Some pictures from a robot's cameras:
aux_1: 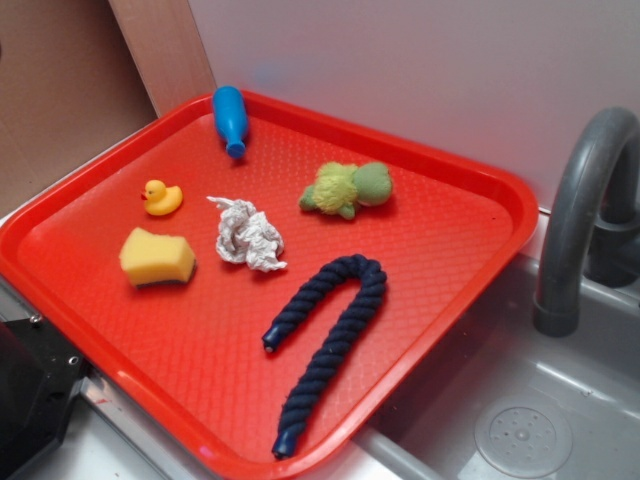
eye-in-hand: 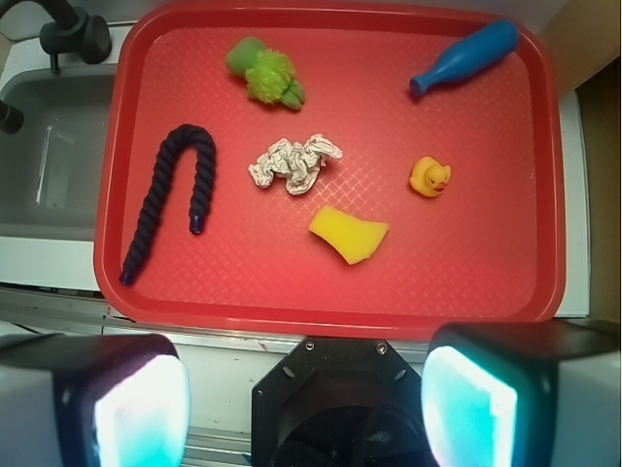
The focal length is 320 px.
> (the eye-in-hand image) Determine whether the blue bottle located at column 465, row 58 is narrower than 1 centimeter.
No.
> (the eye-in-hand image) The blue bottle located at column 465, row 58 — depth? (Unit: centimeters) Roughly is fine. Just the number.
28
